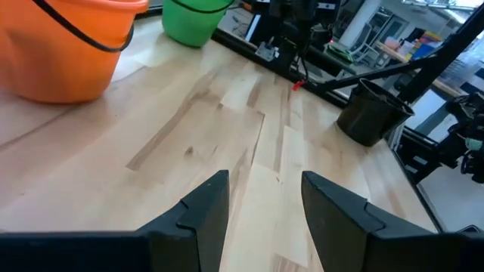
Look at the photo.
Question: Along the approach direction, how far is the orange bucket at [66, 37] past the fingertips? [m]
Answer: Roughly 0.133 m ahead of the tips.

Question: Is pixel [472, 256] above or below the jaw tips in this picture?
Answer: In the picture, pixel [472, 256] is below the jaw tips.

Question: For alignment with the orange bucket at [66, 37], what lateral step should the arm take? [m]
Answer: Looks like 0.167 m left.

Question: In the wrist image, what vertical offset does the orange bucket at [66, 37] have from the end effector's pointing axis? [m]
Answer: I'd say 0.066 m up.

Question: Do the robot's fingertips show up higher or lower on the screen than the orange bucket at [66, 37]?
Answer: In the 2D image, the robot's fingertips appear lower than the orange bucket at [66, 37].

